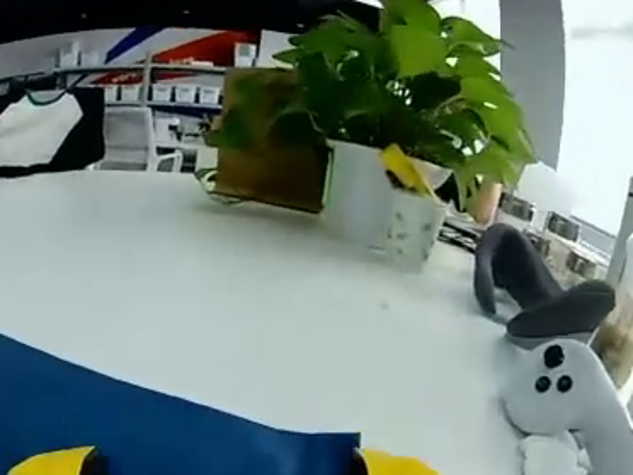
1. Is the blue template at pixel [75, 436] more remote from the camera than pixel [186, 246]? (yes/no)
No
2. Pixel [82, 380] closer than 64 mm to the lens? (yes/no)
No
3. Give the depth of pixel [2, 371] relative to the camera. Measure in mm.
Looks like 111 mm.
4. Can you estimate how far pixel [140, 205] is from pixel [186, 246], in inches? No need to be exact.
It comes to 8 in.
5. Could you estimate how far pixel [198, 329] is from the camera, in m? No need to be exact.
0.20 m.
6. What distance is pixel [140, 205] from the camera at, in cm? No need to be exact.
It's roughly 49 cm from the lens.
